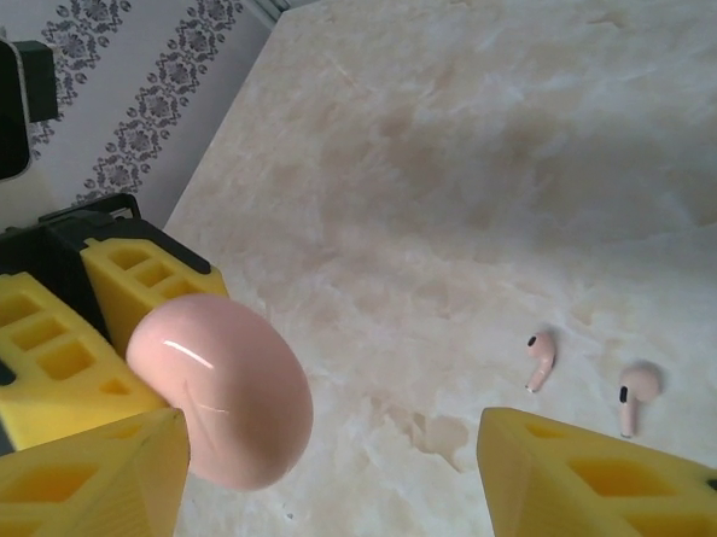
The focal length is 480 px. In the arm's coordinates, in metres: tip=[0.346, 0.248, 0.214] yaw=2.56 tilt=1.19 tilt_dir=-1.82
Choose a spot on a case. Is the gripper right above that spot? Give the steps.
Case: pixel (222, 392)
Going straight down, the gripper lands at: (607, 517)
Gap right in the picture ≈ -0.016 m
Gap up in the picture ≈ 0.008 m
Picture right, in the arm's axes = (cos(yaw), sin(yaw)) = (cos(2.56), sin(2.56)) = (-0.836, 0.549)
Picture up, in the arm's axes = (-sin(yaw), cos(yaw)) = (-0.549, -0.836)
Move = gap right × picture right + gap up × picture up = -0.016 × (-0.836, 0.549) + 0.008 × (-0.549, -0.836) = (0.009, -0.015) m
Target = tip + move = (0.346, 0.248) + (0.009, -0.015) = (0.355, 0.233) m
Length of the move = √(0.009² + (-0.015)²) = 0.017 m
Lined up (within 0.02 m)? 0.017 < 0.02, so yes
